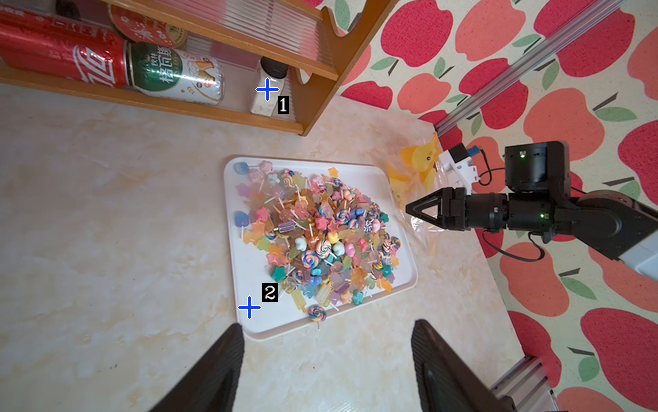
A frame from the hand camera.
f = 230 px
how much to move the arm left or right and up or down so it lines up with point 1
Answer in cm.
9.6 left; 7.2 up
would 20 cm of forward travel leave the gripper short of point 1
yes
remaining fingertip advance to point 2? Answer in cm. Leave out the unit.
16.7
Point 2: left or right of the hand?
left
